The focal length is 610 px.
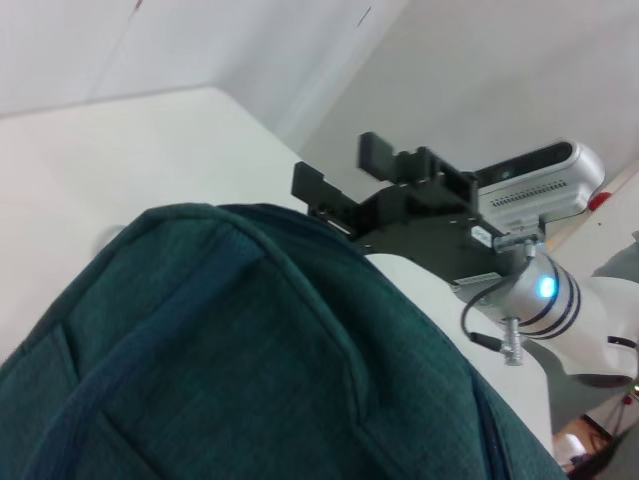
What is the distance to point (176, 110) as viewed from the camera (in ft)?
2.209

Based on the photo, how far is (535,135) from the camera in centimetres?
143.9

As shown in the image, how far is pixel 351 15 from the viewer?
1072mm

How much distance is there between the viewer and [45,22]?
0.436 metres

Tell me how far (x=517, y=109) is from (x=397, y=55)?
0.305 metres

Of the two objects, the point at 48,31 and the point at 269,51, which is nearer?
the point at 48,31

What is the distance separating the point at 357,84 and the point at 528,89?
15.44 inches

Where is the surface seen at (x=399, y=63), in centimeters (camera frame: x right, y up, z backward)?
(20.3, 42.1, -143.6)

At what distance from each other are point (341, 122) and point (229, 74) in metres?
0.736

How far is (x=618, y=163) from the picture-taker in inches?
56.50

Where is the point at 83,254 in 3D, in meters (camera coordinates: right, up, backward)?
(-0.162, -0.008, -0.432)

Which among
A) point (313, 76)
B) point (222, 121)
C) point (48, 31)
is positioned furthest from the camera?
point (313, 76)

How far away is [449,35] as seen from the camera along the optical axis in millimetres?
1392

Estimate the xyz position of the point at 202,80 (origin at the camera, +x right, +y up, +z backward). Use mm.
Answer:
(-135, 197, -743)

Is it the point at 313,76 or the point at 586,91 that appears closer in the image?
the point at 313,76

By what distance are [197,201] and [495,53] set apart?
1042 mm

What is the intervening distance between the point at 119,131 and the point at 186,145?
0.079 m

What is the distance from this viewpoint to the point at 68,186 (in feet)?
1.547

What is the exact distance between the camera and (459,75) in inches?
55.84

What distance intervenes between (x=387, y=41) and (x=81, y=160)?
106.8 cm

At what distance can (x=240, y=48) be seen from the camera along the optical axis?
768mm

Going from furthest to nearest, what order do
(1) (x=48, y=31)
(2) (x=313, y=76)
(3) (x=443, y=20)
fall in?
(3) (x=443, y=20) → (2) (x=313, y=76) → (1) (x=48, y=31)

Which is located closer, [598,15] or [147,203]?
[147,203]
